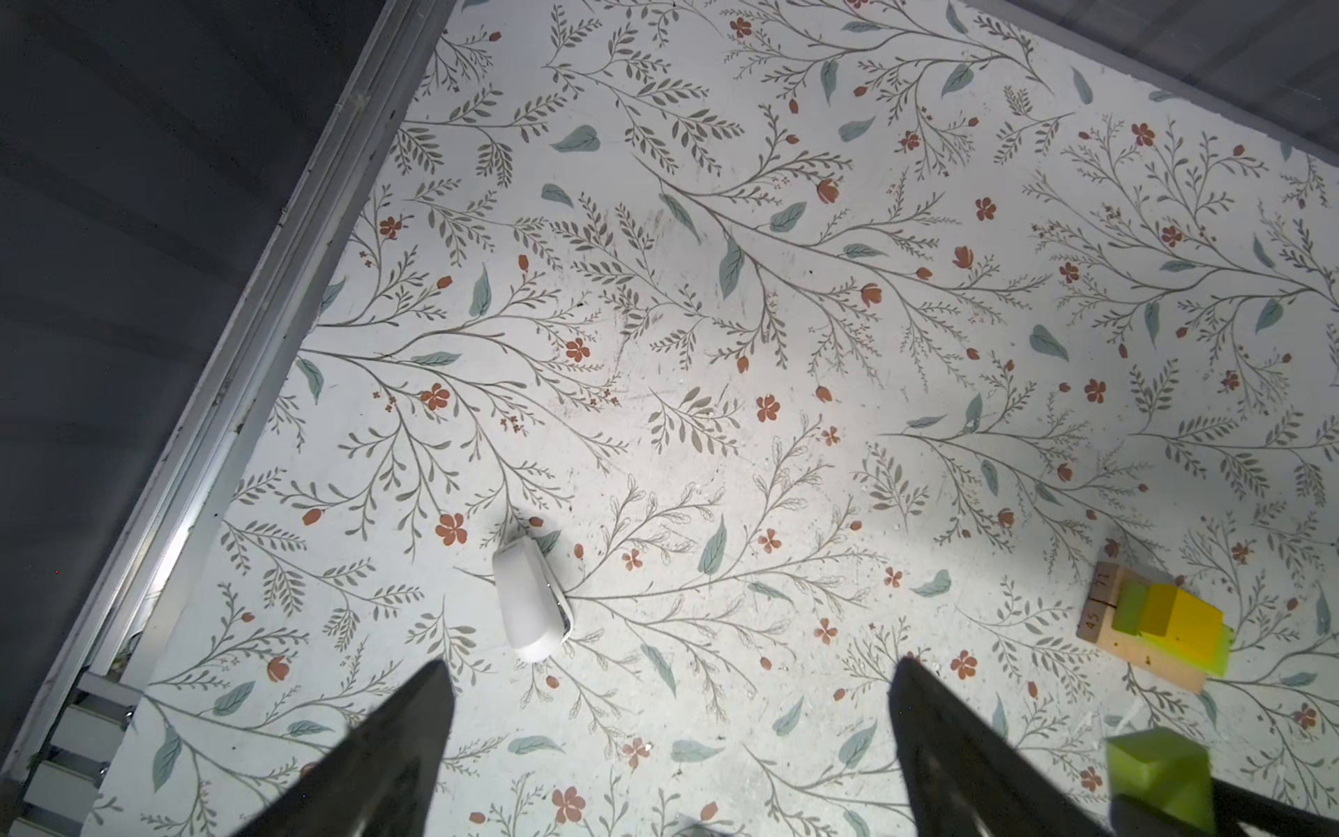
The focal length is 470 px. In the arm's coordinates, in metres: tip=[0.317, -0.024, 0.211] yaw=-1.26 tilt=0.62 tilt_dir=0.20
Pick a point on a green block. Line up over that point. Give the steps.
Green block: at (1155, 759)
Going straight down, the gripper lands at: (640, 561)
Error right in the image ≈ 0.192 m
Error up in the image ≈ -0.057 m
Image right, in the arm's axes = (cos(yaw), sin(yaw)) = (cos(-1.26), sin(-1.26)) = (0.306, -0.952)
Image up, in the arm's axes = (-sin(yaw), cos(yaw)) = (0.952, 0.306)
Move = error right × image right + error up × image up = 0.192 × (0.306, -0.952) + (-0.057) × (0.952, 0.306) = (0.004, -0.200) m
Target = tip + move = (0.317, -0.024) + (0.004, -0.200) = (0.321, -0.224) m
Length of the move = √(0.004² + (-0.200)²) = 0.200 m
Lined up before moving (within 0.02 m)? 0.200 ≥ 0.02, so no
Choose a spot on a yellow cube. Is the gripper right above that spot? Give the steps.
Yellow cube: at (1178, 620)
Going straight down, the gripper lands at: (640, 561)
Error right in the image ≈ 0.307 m
Error up in the image ≈ -0.030 m
Image right, in the arm's axes = (cos(yaw), sin(yaw)) = (cos(-1.26), sin(-1.26)) = (0.306, -0.952)
Image up, in the arm's axes = (-sin(yaw), cos(yaw)) = (0.952, 0.306)
Move = error right × image right + error up × image up = 0.307 × (0.306, -0.952) + (-0.030) × (0.952, 0.306) = (0.065, -0.301) m
Target = tip + move = (0.317, -0.024) + (0.065, -0.301) = (0.382, -0.325) m
Length of the move = √(0.065² + (-0.301)²) = 0.308 m
Lined up (within 0.02 m)? 0.308 ≥ 0.02, so no
